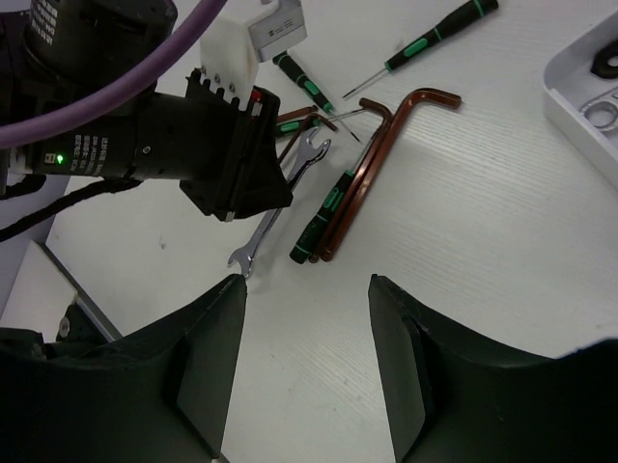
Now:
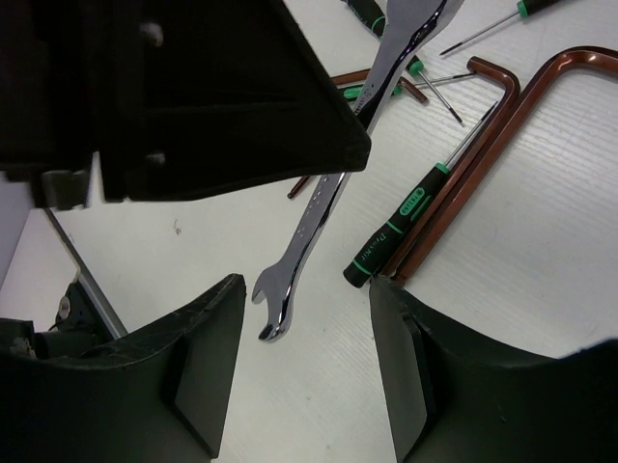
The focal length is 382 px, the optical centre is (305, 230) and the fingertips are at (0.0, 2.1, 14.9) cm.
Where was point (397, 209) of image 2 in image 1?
[322, 204]
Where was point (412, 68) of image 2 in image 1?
[325, 107]
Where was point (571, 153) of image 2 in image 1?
[424, 155]
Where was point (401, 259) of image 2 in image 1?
[328, 239]
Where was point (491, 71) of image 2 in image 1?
[373, 107]
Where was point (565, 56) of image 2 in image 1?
[414, 94]
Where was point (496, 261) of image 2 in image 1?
[388, 231]
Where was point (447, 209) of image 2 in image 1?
[354, 200]
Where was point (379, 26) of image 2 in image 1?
[301, 81]
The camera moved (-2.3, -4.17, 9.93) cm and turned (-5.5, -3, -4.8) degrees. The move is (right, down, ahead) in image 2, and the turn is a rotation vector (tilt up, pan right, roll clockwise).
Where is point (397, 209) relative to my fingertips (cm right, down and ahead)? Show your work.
Same point in image 1: (322, 204)
Lens distortion: small
Without the rotation = (322, 204) rotated by (5.5, 3, 4.8) degrees = (346, 169)
Parallax in x = 346 - 397 = -51 px
Pixels from centre = 346 - 305 = 41 px
Depth = (focal length * move right - pixels from centre * move ahead) / parallax = (382 * (-2.3) - 41 * 9.93) / (-51) = (-878.6 - 407.13) / (-51) = -1285.73 / (-51) = 25.2 cm
Right of the camera = (x - centre x) * depth / focal length = (397 - 305) * 25.2 / 382 = 6.1 cm
Down from the camera = (y - centre y) * depth / focal length = (209 - 230) * 25.2 / 382 = -1.4 cm
From the fingertips = (right, down, depth) - fingertips = (6.1, -1.4, 25.2) - (0.0, 2.1, 14.9) = (6.1, -3.5, 10.3) cm
Would the fingertips close on that exact spot? no
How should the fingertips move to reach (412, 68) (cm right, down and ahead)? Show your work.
Same point in image 1: (325, 107)
Lens distortion: small
Without the rotation = (325, 107) rotated by (5.5, 3, 4.8) degrees = (358, 67)
Parallax in x = 358 - 412 = -54 px
Pixels from centre = 358 - 305 = 53 px
Depth = (focal length * move right - pixels from centre * move ahead) / parallax = (382 * (-2.3) - 53 * 9.93) / (-54) = (-878.6 - 526.29) / (-54) = -1404.89 / (-54) = 26.0 cm
Right of the camera = (x - centre x) * depth / focal length = (412 - 305) * 26.0 / 382 = 7.3 cm
Down from the camera = (y - centre y) * depth / focal length = (68 - 230) * 26.0 / 382 = -11.0 cm
From the fingertips = (right, down, depth) - fingertips = (7.3, -11.0, 26.0) - (0.0, 2.1, 14.9) = (7.3, -13.1, 11.1) cm
Would the fingertips close on that exact spot? no
